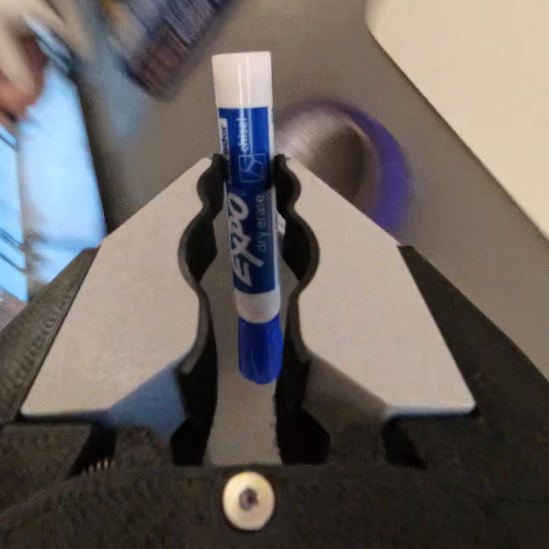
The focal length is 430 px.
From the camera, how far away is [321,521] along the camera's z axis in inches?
2.15

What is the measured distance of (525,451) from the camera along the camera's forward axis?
0.065 meters

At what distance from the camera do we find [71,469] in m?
0.061

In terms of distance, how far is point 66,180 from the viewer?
2.066 meters

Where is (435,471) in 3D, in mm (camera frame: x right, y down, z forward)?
(20, 24, 63)

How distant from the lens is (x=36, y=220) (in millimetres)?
2014

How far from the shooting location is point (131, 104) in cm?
166.8

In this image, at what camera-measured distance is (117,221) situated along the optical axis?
6.220 feet

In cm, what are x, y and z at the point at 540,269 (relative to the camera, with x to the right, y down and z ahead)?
(11.9, -0.6, 20.5)

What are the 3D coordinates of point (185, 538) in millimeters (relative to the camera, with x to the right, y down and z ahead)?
(-10, 27, 53)

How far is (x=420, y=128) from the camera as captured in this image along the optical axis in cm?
24.0

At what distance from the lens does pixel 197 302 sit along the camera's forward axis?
83mm
